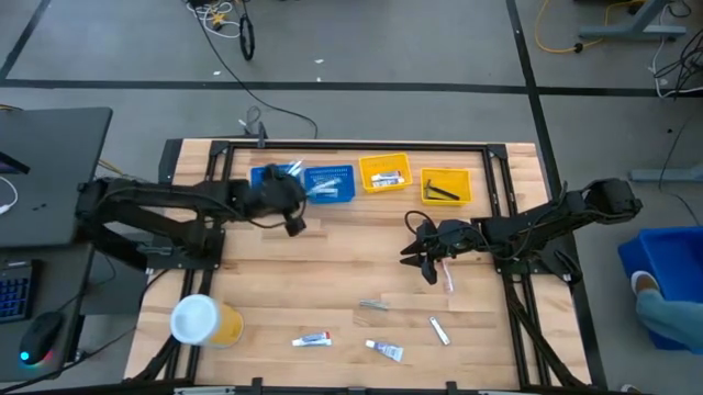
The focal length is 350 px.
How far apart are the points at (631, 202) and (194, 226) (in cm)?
97.9
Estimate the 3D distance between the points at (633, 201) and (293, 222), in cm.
69.9
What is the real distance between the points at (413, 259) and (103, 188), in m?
0.721
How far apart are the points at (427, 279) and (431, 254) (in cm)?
6.9
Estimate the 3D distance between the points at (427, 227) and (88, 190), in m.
0.746
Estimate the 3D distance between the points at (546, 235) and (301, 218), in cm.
59.2
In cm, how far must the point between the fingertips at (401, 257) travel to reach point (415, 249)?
4.5
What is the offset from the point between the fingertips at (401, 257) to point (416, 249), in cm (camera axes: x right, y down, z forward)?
4.2, -2.2, -0.4
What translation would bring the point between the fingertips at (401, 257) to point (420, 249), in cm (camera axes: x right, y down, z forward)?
5.1, -2.2, -0.4
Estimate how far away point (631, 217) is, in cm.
68.9
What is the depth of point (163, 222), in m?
0.838
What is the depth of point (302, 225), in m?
0.815
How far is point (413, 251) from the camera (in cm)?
96.8
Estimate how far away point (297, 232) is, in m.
0.817
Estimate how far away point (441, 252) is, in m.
0.883
